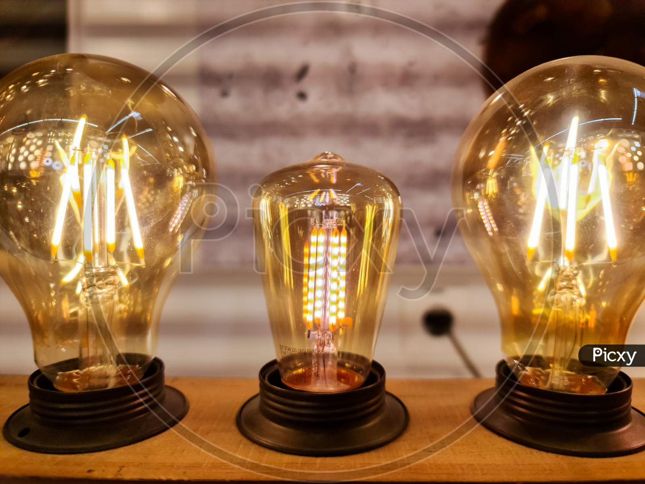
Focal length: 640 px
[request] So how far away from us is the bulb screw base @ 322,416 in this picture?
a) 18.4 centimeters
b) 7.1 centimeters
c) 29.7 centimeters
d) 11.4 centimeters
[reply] a)
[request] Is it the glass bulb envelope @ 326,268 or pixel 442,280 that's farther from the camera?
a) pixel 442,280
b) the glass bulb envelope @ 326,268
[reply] a)
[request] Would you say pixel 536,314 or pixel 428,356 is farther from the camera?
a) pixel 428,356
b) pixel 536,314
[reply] a)
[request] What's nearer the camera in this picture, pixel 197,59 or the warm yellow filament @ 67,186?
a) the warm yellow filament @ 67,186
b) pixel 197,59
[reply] a)
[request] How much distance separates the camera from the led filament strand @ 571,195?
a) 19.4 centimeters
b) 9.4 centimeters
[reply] a)
